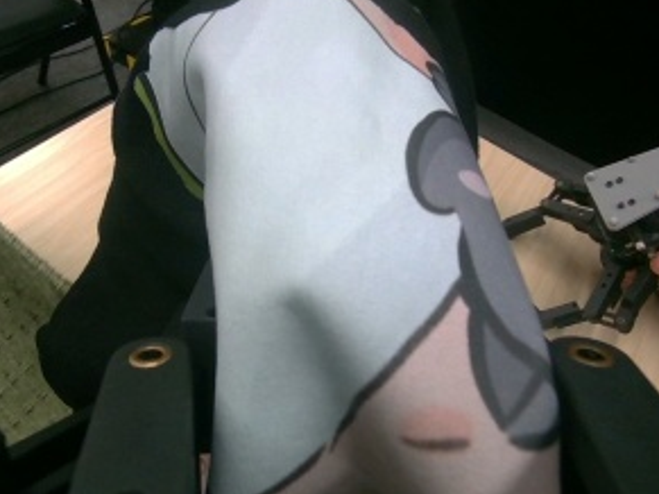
<question>Next, the distance between the printed cloth near <324, 230> and the spot at pixel <277, 354>.</question>
<answer>1.6cm</answer>
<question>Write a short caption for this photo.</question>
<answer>Printed fabric seen up close by a robot's gripper camera.</answer>
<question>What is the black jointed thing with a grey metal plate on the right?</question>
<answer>A robot gripper</answer>
<question>Is it the spot at pixel <23, 46> or the spot at pixel <277, 354> that's closer to the camera?</question>
<answer>the spot at pixel <277, 354></answer>
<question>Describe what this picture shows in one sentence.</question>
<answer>A close view from a gripper shows a pale fabric item with a cartoon-style print between its two dark fingers, above a light wooden surface with another robot gripper to the right.</answer>
<question>Is distance camera to the printed cloth near <324, 230> smaller than 8cm? True or false?</question>
<answer>true</answer>
